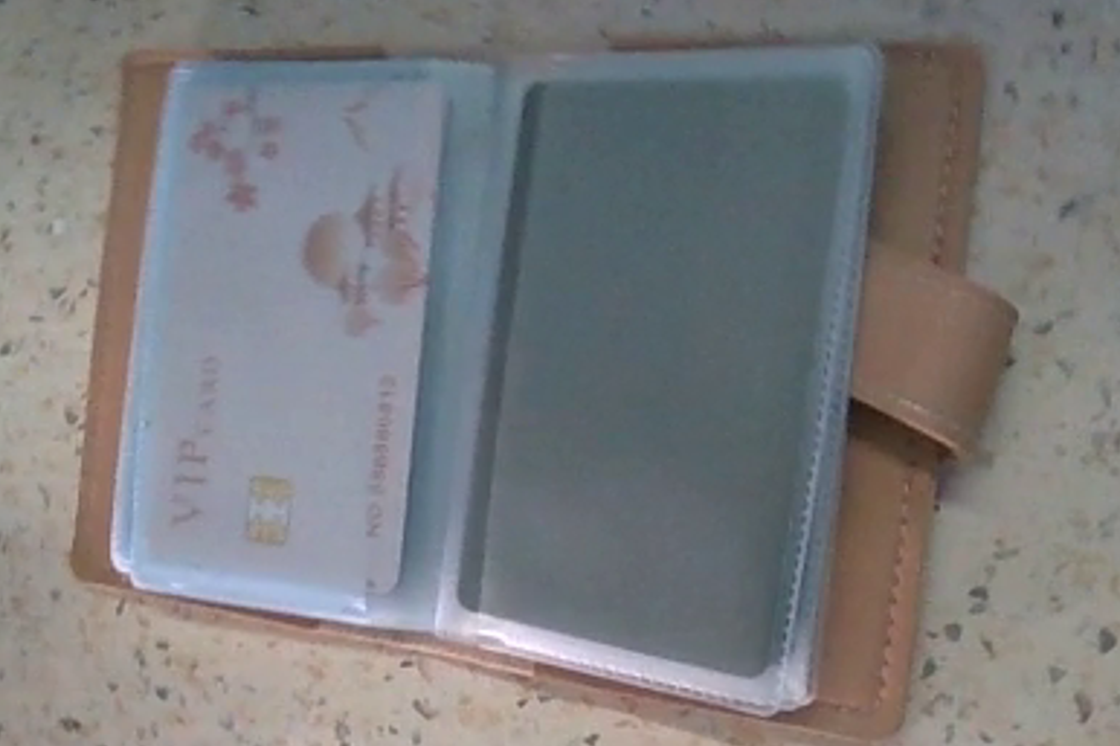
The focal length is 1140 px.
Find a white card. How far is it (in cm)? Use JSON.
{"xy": [280, 346], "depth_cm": 19.7}
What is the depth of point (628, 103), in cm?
17.4
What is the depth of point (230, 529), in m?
0.200
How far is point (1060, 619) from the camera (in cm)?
16.2
